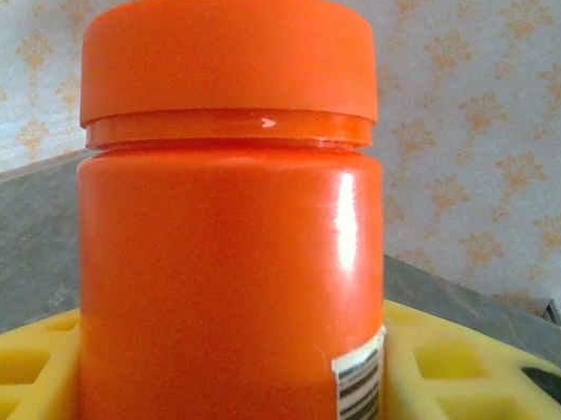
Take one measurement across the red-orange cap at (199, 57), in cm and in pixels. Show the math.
True span: about 4.5 cm
Endpoints: (82, 59), (373, 56)
Apparent span = sqrt((373 - 82)^2 + (59 - 56)^2) = 291 px
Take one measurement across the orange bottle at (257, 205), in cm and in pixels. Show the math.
True span: about 4.5 cm
Endpoints: (80, 205), (380, 205)
Apparent span = 380 - 80 = 300 px
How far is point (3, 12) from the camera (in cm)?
51.8
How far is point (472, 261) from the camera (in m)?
0.608
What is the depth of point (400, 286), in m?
0.524
